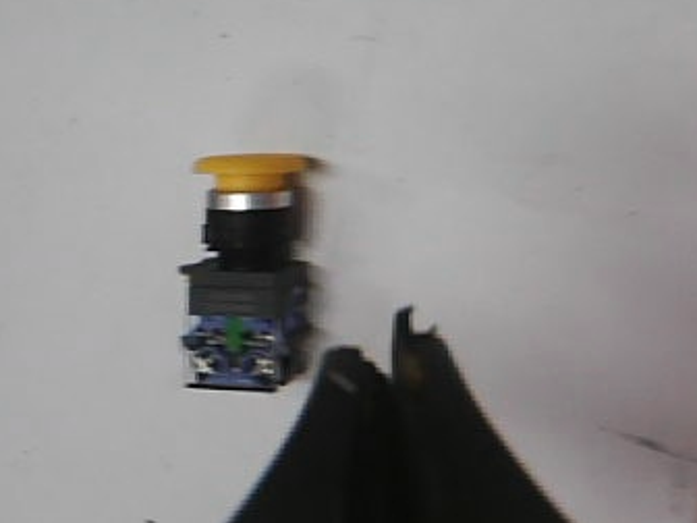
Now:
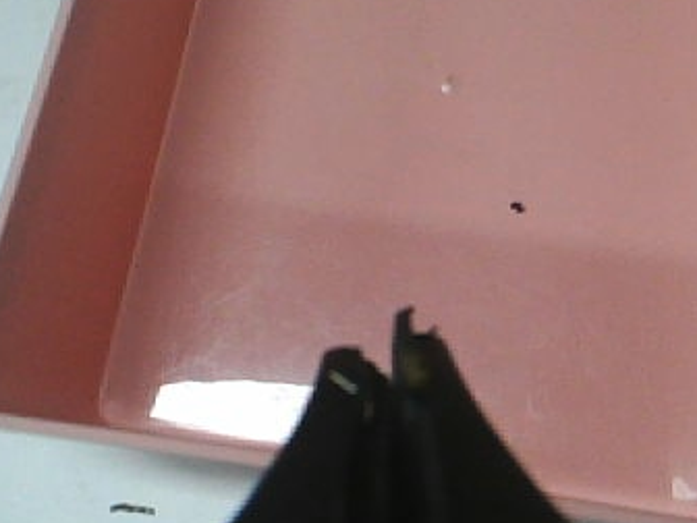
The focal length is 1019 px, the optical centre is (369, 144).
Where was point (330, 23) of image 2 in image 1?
out of view
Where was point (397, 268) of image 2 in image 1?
out of view
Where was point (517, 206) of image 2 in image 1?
out of view
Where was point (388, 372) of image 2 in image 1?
on the gripper
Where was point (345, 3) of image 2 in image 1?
out of view
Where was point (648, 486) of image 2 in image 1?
out of view
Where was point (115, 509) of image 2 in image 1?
out of view
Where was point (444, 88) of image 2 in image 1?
out of view
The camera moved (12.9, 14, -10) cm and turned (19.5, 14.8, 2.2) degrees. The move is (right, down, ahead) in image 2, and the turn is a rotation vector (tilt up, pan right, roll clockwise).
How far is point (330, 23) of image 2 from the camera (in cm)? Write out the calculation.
Same point in image 1: out of view, so can't triangulate
Depth by eye ≈ 41.4 cm
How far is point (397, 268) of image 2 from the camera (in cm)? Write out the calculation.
Same point in image 1: out of view, so can't triangulate
Depth by eye ≈ 37.6 cm
